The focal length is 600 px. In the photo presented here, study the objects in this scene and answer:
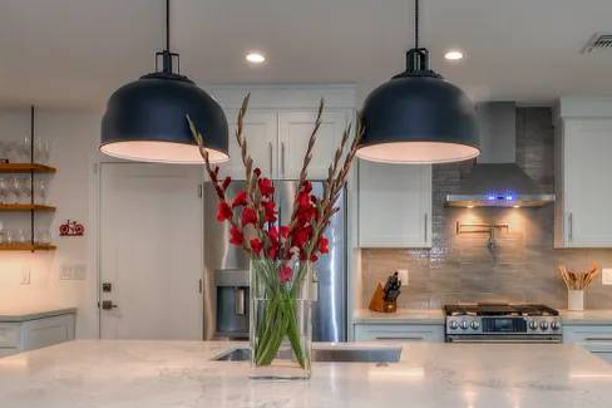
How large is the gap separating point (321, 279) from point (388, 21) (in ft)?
5.66

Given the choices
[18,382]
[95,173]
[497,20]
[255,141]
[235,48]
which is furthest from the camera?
[95,173]

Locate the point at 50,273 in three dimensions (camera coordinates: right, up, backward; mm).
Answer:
(-1939, -584, -5078)

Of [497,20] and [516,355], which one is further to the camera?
[497,20]

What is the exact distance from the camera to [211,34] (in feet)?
10.6

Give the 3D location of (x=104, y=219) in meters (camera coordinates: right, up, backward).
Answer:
(-1.49, -0.16, -4.96)

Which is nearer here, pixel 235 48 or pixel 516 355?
pixel 516 355

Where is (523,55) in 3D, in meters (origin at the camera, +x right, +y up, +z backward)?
(1.22, 0.80, -3.26)

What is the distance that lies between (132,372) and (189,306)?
265cm

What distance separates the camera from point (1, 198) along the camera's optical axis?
198 inches

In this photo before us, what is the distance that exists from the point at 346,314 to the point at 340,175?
6.92ft

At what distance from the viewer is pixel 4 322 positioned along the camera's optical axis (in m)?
4.34

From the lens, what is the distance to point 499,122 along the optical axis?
4.19 m

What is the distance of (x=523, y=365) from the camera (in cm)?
200

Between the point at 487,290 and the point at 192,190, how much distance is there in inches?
92.5

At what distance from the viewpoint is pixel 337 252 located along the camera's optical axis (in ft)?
13.0

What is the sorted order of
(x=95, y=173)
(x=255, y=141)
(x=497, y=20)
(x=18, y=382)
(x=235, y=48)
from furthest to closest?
(x=95, y=173) → (x=255, y=141) → (x=235, y=48) → (x=497, y=20) → (x=18, y=382)

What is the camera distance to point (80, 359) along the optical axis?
2.35 meters

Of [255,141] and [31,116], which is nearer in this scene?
[255,141]

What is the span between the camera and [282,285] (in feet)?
6.47

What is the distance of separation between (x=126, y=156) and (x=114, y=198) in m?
2.58

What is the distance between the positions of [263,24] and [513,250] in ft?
8.06

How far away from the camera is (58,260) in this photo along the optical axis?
5075mm
